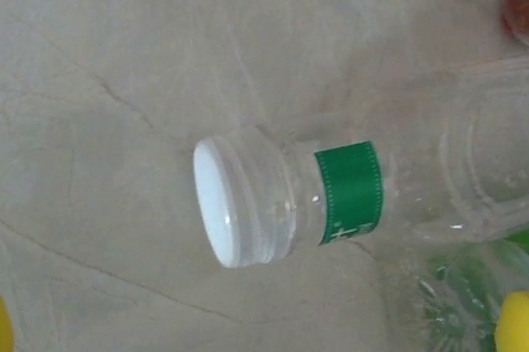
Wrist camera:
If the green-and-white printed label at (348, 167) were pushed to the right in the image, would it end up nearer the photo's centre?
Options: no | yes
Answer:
no
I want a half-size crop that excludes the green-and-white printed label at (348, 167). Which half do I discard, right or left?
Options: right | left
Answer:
right
